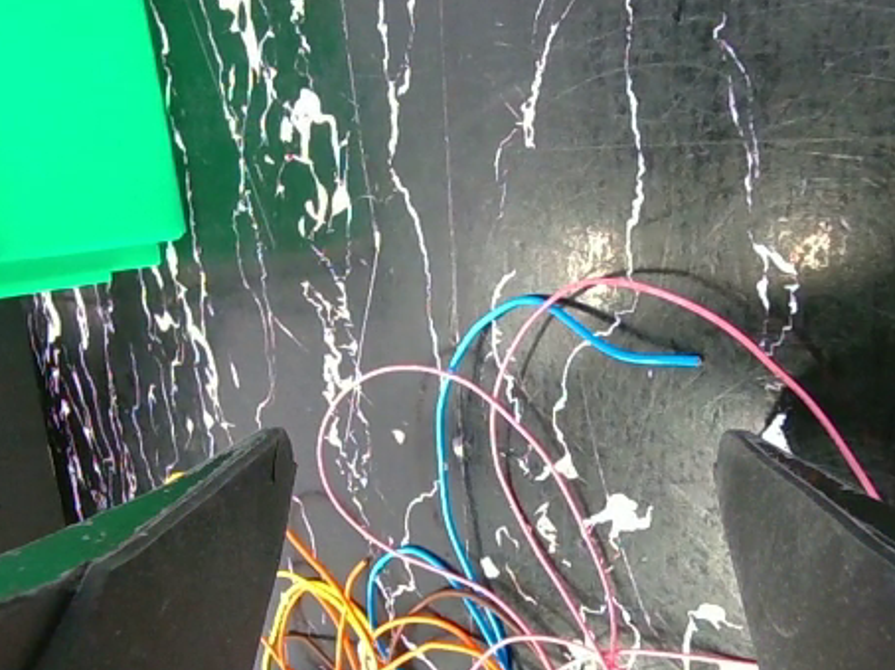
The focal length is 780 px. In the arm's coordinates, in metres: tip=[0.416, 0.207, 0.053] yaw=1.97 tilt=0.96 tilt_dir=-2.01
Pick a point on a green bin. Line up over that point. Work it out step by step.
Green bin: pixel (26, 48)
Spot straight below the gripper: (622, 401)
Offset right in the picture: about -0.206 m
Offset up in the picture: about 0.095 m
Picture right, in the arm's axes = (cos(yaw), sin(yaw)) = (cos(1.97), sin(1.97)) = (-0.389, 0.921)
Picture up, in the arm's axes = (-sin(yaw), cos(yaw)) = (-0.921, -0.389)
Move = offset right * picture right + offset up * picture up = -0.206 * (-0.389, 0.921) + 0.095 * (-0.921, -0.389) = (-0.007, -0.227) m
New position = tip + move = (0.416, 0.207) + (-0.007, -0.227) = (0.409, -0.020) m
Length of the move = sqrt((-0.007)^2 + (-0.227)^2) = 0.227 m
Lined up before moving (within 0.02 m)? 0.227 >= 0.02, so no
